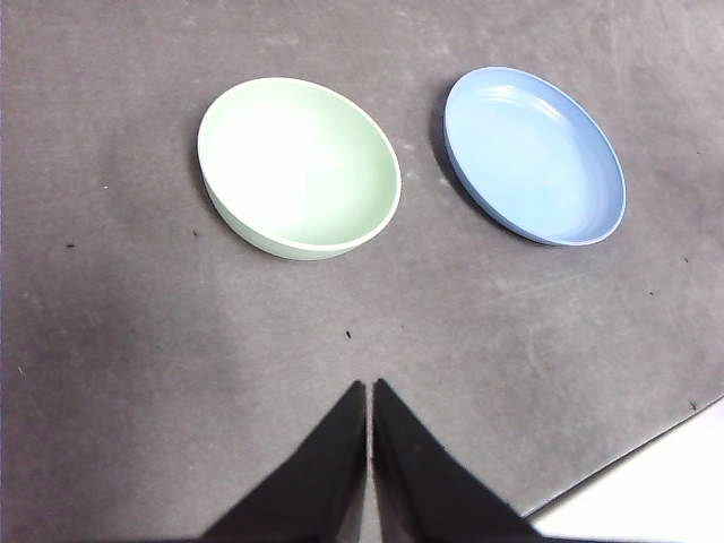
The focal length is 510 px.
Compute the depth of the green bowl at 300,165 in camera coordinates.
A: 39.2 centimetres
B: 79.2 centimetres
A

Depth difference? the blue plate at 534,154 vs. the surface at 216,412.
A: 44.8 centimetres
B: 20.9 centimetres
B

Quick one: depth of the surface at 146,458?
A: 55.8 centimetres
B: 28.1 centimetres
B

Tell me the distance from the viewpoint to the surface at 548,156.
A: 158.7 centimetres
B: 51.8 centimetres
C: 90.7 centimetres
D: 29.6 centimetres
B

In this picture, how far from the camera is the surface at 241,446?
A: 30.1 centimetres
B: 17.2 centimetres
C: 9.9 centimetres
A

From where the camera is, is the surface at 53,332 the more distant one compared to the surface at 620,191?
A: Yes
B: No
B

